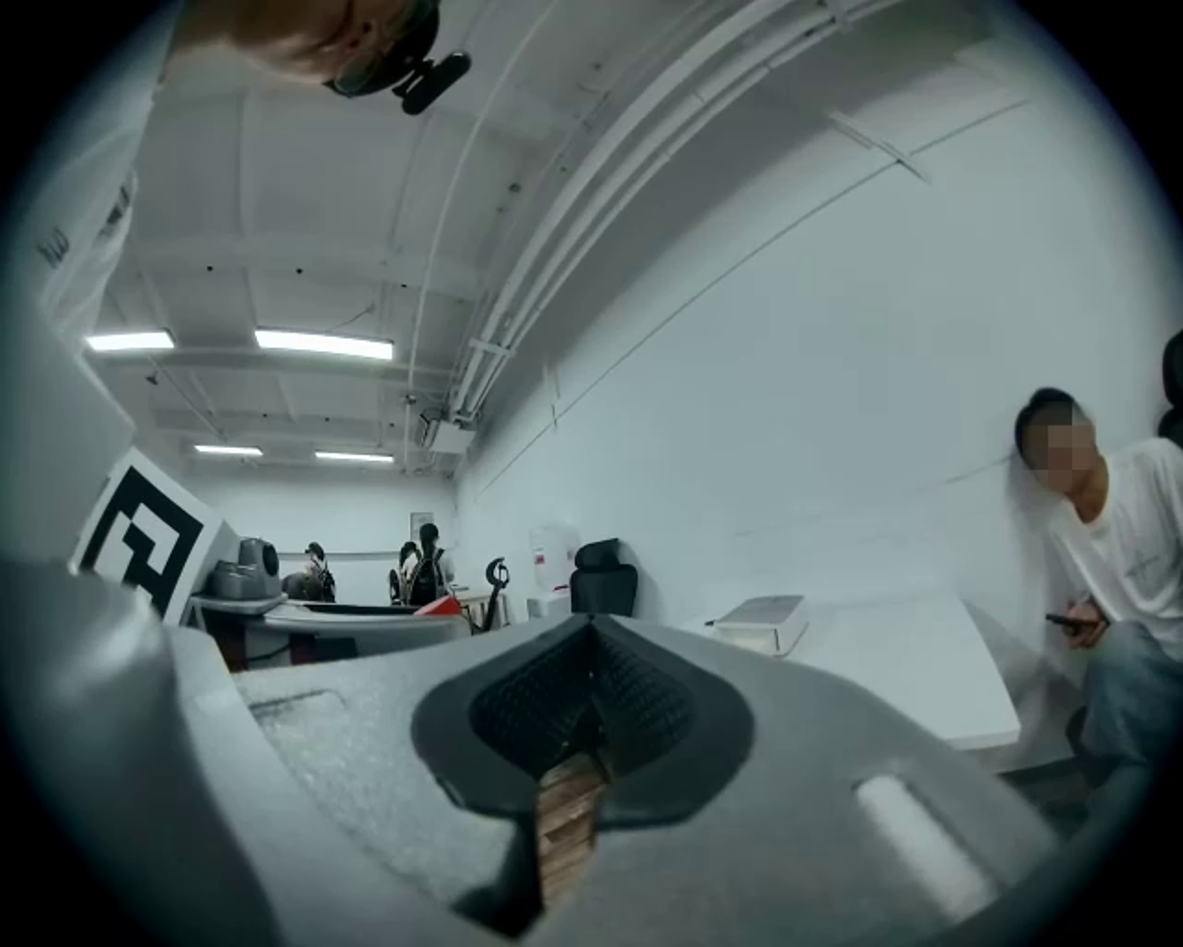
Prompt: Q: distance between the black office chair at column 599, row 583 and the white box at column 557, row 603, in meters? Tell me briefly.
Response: It comes to 0.342 m.

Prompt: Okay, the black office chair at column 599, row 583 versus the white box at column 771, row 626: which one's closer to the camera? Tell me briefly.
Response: Going with the white box.

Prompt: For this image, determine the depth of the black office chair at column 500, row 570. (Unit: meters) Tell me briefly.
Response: Depth: 1.740 m.

